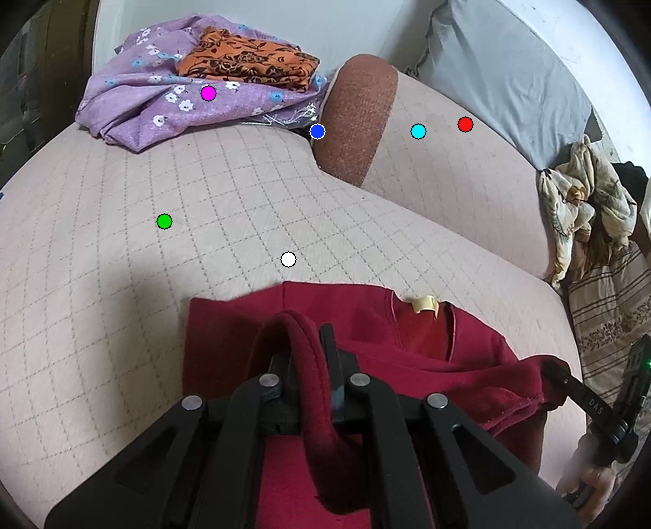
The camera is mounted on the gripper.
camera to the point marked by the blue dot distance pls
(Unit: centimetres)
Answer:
39.5
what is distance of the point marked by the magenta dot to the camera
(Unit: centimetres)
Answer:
27.7
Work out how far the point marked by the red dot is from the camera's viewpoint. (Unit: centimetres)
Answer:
34.5
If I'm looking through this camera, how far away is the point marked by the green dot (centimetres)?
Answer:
22.1
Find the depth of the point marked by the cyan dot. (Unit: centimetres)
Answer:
34.1
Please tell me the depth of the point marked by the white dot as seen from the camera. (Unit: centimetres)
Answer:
24.6
